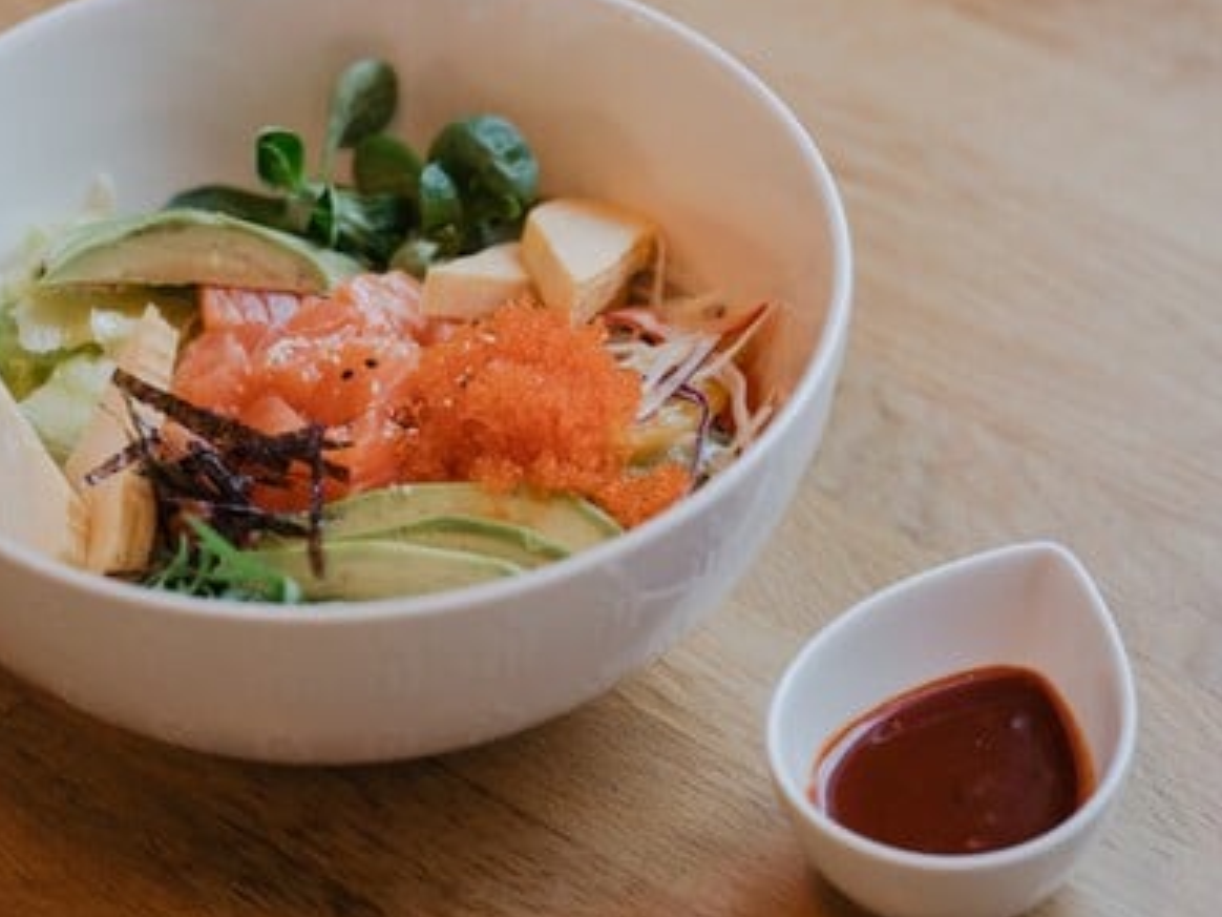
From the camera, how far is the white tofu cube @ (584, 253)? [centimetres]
about 66.6 centimetres

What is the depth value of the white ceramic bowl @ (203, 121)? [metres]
about 0.703 metres

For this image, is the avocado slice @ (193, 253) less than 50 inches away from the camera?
yes

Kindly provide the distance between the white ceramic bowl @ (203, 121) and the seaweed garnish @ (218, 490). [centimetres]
about 12.2 centimetres

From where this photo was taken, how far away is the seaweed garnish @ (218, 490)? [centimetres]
about 60.3 centimetres

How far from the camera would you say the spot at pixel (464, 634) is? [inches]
about 22.4 inches

